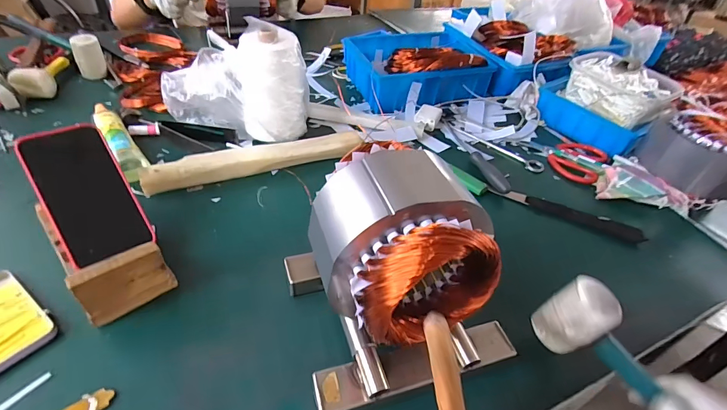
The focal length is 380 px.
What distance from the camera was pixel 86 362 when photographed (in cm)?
35.1

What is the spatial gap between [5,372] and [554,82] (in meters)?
0.914

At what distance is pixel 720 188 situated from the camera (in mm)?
542

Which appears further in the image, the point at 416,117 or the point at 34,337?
the point at 416,117

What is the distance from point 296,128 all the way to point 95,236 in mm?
334

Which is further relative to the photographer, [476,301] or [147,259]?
[147,259]

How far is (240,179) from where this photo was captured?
0.568 m

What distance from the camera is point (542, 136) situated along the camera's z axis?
2.323 ft

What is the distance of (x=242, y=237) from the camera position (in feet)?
1.575

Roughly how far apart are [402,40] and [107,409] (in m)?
0.797

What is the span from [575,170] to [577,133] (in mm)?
100

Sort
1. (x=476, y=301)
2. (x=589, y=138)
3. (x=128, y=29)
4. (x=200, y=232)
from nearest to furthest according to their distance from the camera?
(x=476, y=301) → (x=200, y=232) → (x=589, y=138) → (x=128, y=29)

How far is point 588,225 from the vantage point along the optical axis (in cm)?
53.2

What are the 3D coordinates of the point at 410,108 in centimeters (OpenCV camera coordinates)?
(9.1, -18.8, 73.5)

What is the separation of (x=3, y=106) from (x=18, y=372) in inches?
21.16

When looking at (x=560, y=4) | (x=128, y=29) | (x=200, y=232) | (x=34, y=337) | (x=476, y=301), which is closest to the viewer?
(x=476, y=301)

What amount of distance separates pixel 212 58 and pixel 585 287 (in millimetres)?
554

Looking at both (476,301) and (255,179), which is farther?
(255,179)

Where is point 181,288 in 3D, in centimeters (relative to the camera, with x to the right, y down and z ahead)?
(-20.1, 9.2, 41.8)

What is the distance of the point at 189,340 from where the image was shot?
1.228ft

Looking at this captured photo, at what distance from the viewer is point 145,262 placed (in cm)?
37.5

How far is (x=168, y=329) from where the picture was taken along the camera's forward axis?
38.1cm

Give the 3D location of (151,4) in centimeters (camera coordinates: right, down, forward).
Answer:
(-52.0, -49.1, 92.6)
